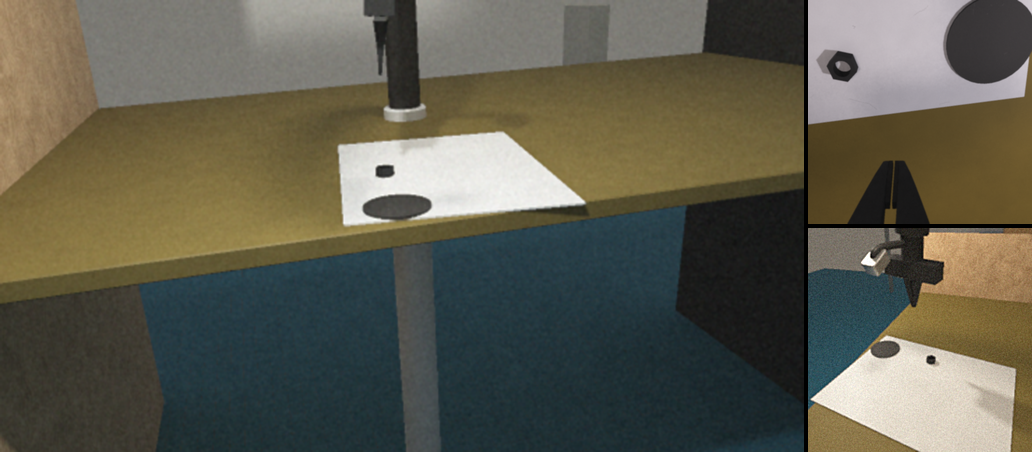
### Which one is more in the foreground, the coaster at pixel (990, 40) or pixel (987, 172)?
The closer one is the coaster at pixel (990, 40).

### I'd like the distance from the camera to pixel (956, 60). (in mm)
Looks like 283 mm.

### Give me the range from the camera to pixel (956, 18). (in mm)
I'd say 260 mm.

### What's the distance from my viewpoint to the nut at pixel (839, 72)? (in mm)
276 mm or so.

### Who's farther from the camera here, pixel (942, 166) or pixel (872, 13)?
That's pixel (942, 166).

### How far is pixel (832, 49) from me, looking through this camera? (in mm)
The camera is 269 mm from pixel (832, 49).

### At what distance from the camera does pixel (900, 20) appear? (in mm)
Somewhere near 260 mm.

